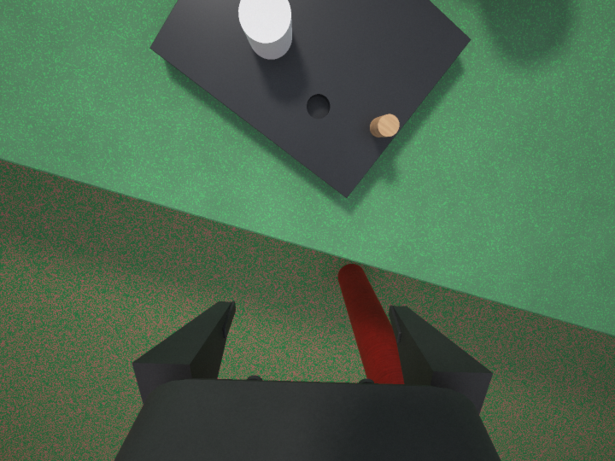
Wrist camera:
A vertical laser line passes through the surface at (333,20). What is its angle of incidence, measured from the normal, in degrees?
0°

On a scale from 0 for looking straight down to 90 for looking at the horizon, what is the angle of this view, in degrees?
15°

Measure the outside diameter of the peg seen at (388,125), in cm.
1.7 cm

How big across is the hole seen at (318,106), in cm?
2.1 cm

